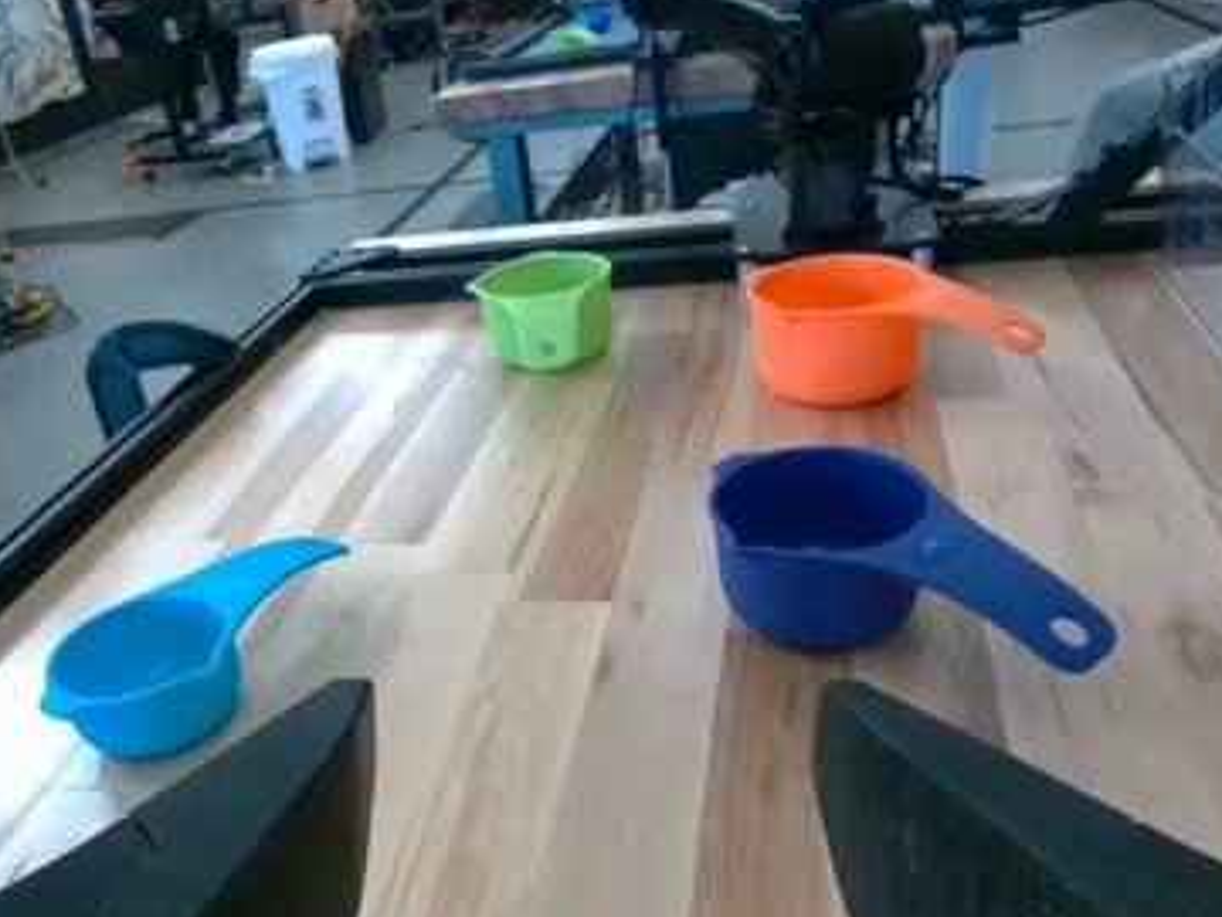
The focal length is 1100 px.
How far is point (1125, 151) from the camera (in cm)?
65.3
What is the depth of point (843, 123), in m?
0.678
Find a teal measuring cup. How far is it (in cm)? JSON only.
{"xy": [157, 714], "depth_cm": 37.2}
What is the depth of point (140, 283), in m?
4.026
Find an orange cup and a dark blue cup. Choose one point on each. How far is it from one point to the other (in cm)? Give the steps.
Orange cup: pixel (829, 344), depth ≈ 53.0 cm
Dark blue cup: pixel (809, 582), depth ≈ 36.3 cm
Gap in the image plane ≈ 12.2 cm
Depth gap = 53.0 - 36.3 = 16.7 cm
Straight-line distance = √(gap in the image plane² + depth gap²) = √(12.2² + 16.7²) = 20.7 cm
